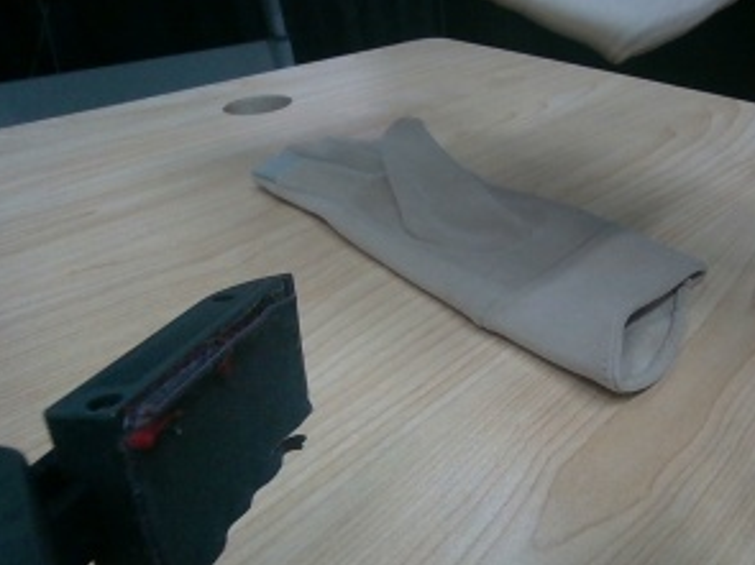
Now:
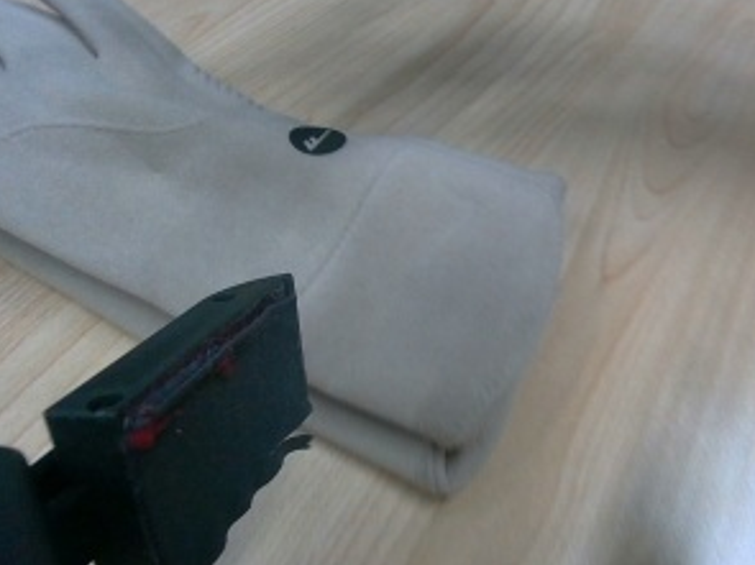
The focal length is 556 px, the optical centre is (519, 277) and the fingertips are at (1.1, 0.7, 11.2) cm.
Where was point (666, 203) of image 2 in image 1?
out of view
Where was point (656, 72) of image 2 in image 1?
out of view
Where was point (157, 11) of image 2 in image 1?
[437, 128]
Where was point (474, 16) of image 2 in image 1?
[659, 142]
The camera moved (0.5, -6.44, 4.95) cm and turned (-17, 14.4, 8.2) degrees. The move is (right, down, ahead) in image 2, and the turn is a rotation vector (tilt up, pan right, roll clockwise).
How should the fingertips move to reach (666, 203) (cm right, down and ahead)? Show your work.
Match in image 1: out of view, so can't triangulate
Depth by eye ≈ 19.7 cm
Right of the camera = (x − centre x) × depth / focal length = (666 − 519) × 19.7 / 556 = 5.2 cm
Down from the camera = (y − centre y) × depth / focal length = (203 − 277) × 19.7 / 556 = -2.6 cm
From the fingertips = (right, down, depth) − fingertips = (5.2, -2.6, 19.7) − (1.1, 0.7, 11.2) = (4.1, -3.3, 8.5) cm
Between the fingers? no
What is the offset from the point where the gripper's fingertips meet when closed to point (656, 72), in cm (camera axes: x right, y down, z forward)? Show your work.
Match in image 1: out of view, so can't triangulate
Depth by eye ≈ 24.9 cm
Right of the camera = (x − centre x) × depth / focal length = (656 − 519) × 24.9 / 556 = 6.1 cm
Down from the camera = (y − centre y) × depth / focal length = (72 − 277) × 24.9 / 556 = -9.2 cm
From the fingertips = (right, down, depth) − fingertips = (6.1, -9.2, 24.9) − (1.1, 0.7, 11.2) = (5.0, -9.9, 13.7) cm
Between the fingers? no
